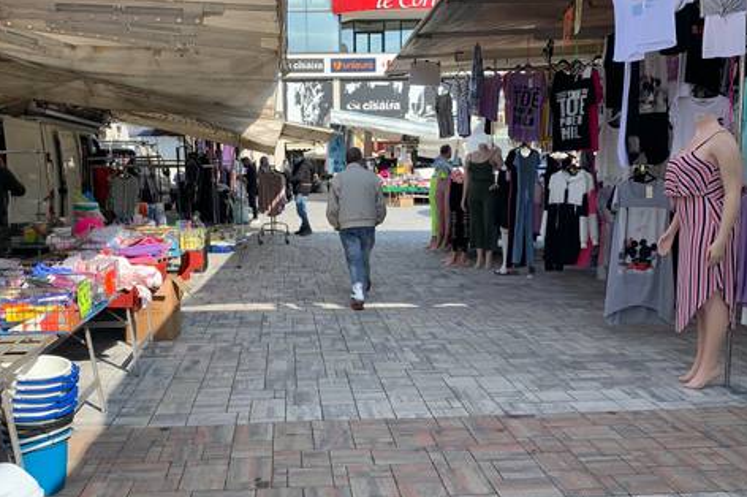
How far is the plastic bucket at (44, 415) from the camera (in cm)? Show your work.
Opposite edges: (13, 415), (75, 413)
Physical span ≈ 28.0 cm
Apparent span = √((75 − 13)² + (415 − 413)²) = 62 px
Focal length ≈ 780 px
Distance from the camera = focal length × physical span ÷ apparent span = 780 × 28.0 ÷ 62 = 352.3 cm
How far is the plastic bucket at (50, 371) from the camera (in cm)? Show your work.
Opposite edges: (16, 379), (76, 365)
Physical span ≈ 28.8 cm
Apparent span = √((76 − 16)² + (379 − 365)²) = 62 px
Distance from the camera = focal length × physical span ÷ apparent span = 780 × 28.8 ÷ 62 = 362.3 cm
